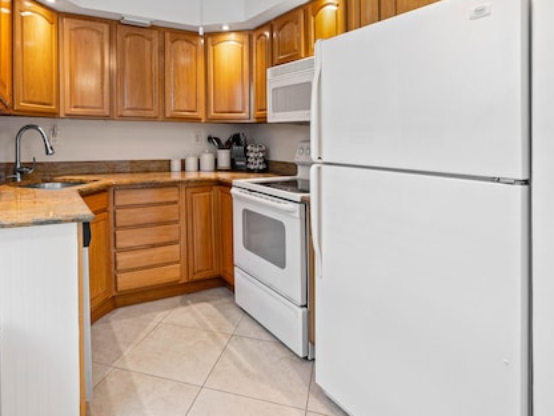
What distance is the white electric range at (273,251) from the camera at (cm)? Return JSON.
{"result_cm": 279.5}

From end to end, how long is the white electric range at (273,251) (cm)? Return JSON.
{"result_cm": 117.8}

